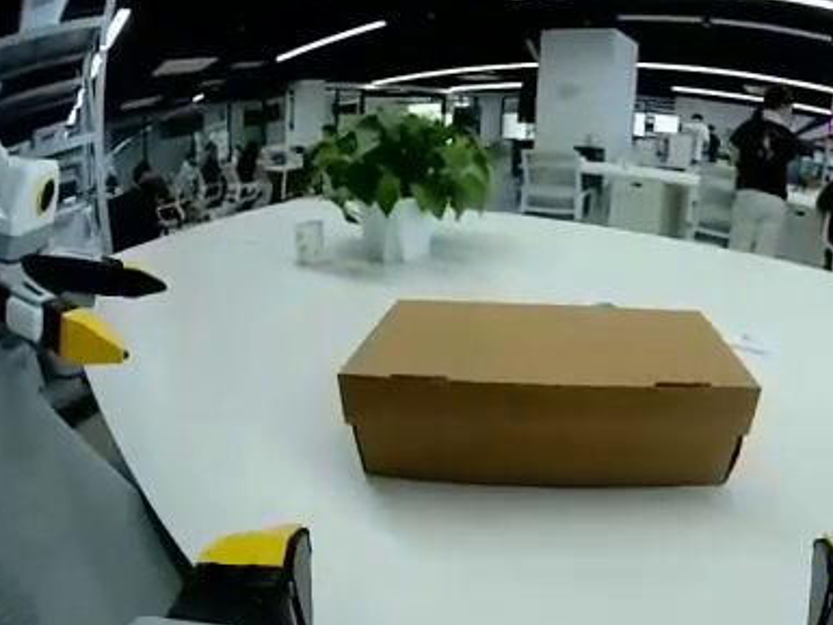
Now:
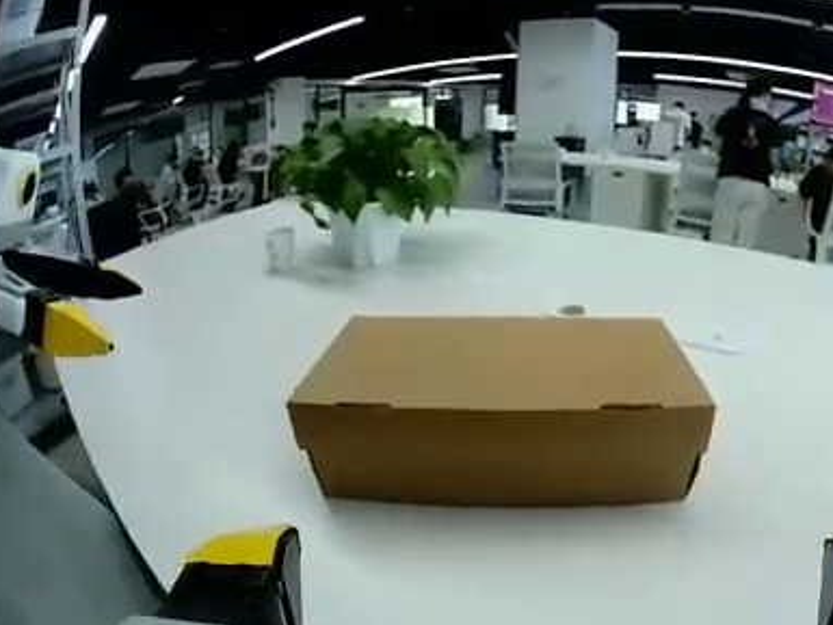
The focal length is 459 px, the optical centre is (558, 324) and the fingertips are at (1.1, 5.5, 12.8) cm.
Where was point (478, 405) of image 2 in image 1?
[535, 379]
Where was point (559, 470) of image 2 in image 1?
[607, 449]
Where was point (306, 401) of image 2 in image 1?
[359, 372]
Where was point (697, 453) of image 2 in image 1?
[739, 435]
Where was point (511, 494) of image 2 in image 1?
[556, 474]
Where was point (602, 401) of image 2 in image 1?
[656, 379]
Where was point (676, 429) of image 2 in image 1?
[722, 409]
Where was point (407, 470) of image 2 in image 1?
[455, 447]
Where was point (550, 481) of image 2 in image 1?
[597, 460]
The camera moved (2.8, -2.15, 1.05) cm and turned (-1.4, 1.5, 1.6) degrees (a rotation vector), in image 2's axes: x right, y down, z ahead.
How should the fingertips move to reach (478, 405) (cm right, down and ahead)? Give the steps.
Match in image 1: (535, 379)
Lens distortion: small
With the camera's turn undone = (535, 379) rotated by (1.4, -1.5, -1.6) degrees = (524, 369)
Disparity in x = 524 - 478 = 46 px
Pixels from centre = 524 - 558 = -34 px
Depth = (focal length · move right - pixels from centre · move ahead) / disparity = (459 · 2.8 - (-34) · 1.05) / 46 = (1285.2 - (-35.7)) / 46 = 1320.9 / 46 = 28.7 cm
Right of the camera ≈ -5.2 cm
Down from the camera ≈ 5.2 cm
Offset = (right, down, depth) - fingertips = (-5.2, 5.2, 28.7) - (1.1, 5.5, 12.8) = (-6.3, -0.3, 15.9) cm
Would closing now pinch that exact spot? no
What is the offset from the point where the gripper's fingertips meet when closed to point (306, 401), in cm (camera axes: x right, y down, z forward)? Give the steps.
Match in image 1: (359, 372)
Lens distortion: too large to triangulate
Depth ≈ 27.5 cm
Right of the camera ≈ -17.2 cm
Down from the camera ≈ 5.2 cm
Offset = (right, down, depth) - fingertips = (-17.2, 5.2, 27.5) - (1.1, 5.5, 12.8) = (-18.3, -0.3, 14.7) cm
Would closing now pinch that exact spot? no
